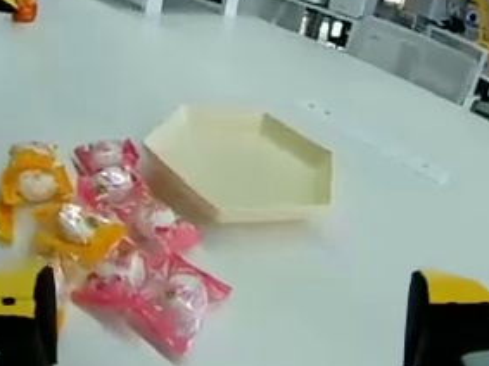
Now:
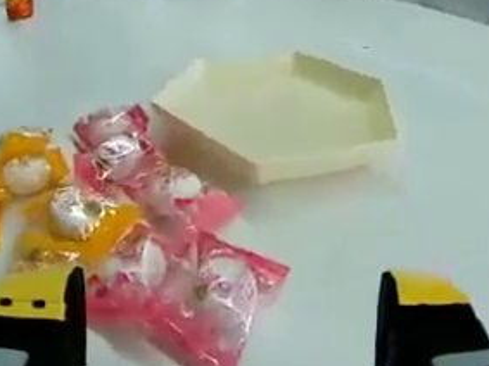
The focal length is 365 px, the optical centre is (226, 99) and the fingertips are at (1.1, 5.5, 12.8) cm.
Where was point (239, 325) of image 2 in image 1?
[192, 320]
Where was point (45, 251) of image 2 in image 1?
[56, 250]
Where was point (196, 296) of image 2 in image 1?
[166, 297]
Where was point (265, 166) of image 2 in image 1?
[224, 211]
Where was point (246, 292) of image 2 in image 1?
[200, 300]
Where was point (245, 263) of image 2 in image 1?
[201, 280]
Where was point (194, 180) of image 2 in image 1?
[170, 213]
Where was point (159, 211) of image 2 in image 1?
[142, 233]
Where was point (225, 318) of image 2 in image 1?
[183, 315]
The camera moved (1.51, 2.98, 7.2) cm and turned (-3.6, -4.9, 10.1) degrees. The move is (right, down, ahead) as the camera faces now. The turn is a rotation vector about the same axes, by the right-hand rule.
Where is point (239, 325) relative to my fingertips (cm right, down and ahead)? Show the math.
In image 1: (192, 320)
Lens distortion: too large to triangulate
Estimated depth ≈ 13.9 cm
Right of the camera ≈ 0.5 cm
Down from the camera ≈ 10.0 cm
Offset = (right, down, depth) − fingertips = (0.5, 10.0, 13.9) − (1.1, 5.5, 12.8) = (-0.6, 4.5, 1.1) cm
Is that point where the fingertips would close? no
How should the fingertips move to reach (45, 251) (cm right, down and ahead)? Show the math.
In image 1: (56, 250)
Lens distortion: large, but it has little effect on this depth
With the camera's turn undone = (56, 250) rotated by (3.6, 4.9, -10.1) degrees = (121, 243)
Shift in x = 121 − 45 = 76 px
Pixels from centre = 121 − 226 = -105 px
Depth = (focal length × move right − pixels from centre × move ahead) / shift = (365 × 1.51 − (-105) × 7.2) / 76 = (551.15 − (-756)) / 76 = 1307.15 / 76 = 17.2 cm
Right of the camera ≈ -10.1 cm
Down from the camera ≈ 8.5 cm
Offset = (right, down, depth) − fingertips = (-10.1, 8.5, 17.2) − (1.1, 5.5, 12.8) = (-11.2, 3.0, 4.4) cm
Is that point where the fingertips would close? no
